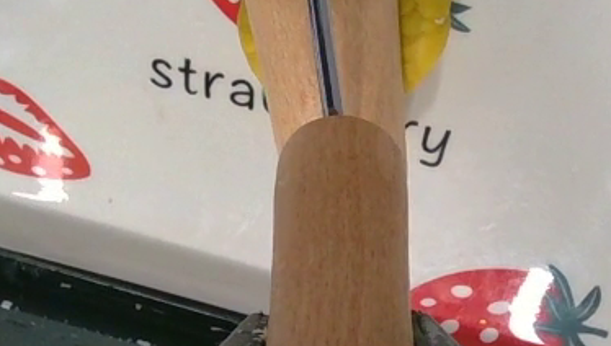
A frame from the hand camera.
Please tell me the depth of the dough at x=425, y=4 as seen from the camera. Answer in mm. roughly 201 millimetres
Report the depth value at the wooden rolling pin at x=338, y=257. Answer in mm. roughly 123 millimetres
Give me the depth of pixel x=110, y=10. Answer in mm. roughly 245 millimetres
Find the distance between pixel x=177, y=222 and the dough at x=425, y=4. Answer in mm. roughly 146 millimetres
